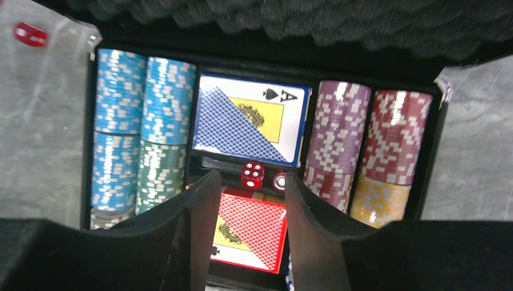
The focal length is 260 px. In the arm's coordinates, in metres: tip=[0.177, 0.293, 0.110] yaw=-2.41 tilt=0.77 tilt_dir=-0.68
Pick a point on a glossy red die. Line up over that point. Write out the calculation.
Glossy red die: pixel (29, 33)
Going straight down, the gripper lands at: (268, 157)
Gap right in the picture: about -0.234 m
Gap up in the picture: about 0.113 m
Picture right, in the arm's axes = (cos(yaw), sin(yaw)) = (cos(-2.41), sin(-2.41)) = (-0.744, -0.668)
Picture up, in the arm's axes = (-sin(yaw), cos(yaw)) = (0.668, -0.744)
Move = gap right * picture right + gap up * picture up = -0.234 * (-0.744, -0.668) + 0.113 * (0.668, -0.744) = (0.250, 0.072) m
Goal = tip + move = (0.177, 0.293) + (0.250, 0.072) = (0.427, 0.365) m
Distance to move = sqrt(0.250^2 + 0.072^2) = 0.260 m
Lined up before the move (within 0.02 m)? 0.260 >= 0.02, so no
